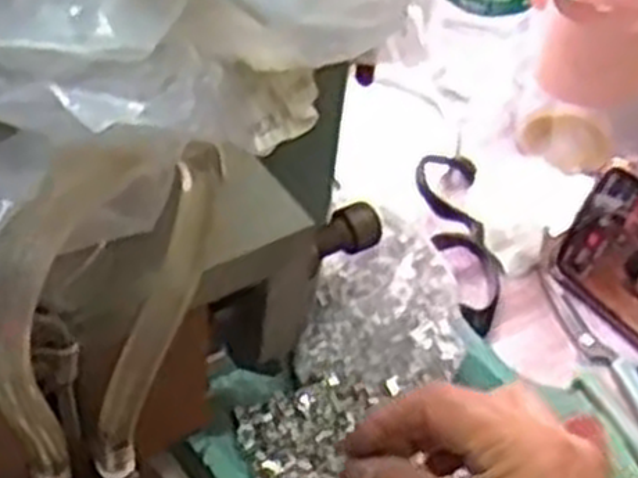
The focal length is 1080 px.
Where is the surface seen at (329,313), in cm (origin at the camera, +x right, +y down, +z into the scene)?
(0.4, 3.5, 50.2)

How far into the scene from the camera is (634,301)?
2.058ft

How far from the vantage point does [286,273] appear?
0.830 feet

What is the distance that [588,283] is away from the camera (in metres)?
0.65

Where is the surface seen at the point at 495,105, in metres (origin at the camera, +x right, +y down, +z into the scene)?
(0.115, -0.087, 0.761)

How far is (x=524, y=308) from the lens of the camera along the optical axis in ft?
2.11

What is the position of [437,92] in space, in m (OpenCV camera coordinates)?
(0.079, -0.100, 0.786)

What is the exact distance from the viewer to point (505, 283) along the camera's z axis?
0.66m

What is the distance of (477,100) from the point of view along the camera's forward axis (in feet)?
2.52

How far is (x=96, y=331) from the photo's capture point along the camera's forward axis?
8.95 inches

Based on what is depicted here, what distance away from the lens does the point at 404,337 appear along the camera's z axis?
505 mm

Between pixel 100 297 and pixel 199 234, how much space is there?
0.03 meters

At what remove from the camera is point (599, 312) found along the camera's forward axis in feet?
2.10
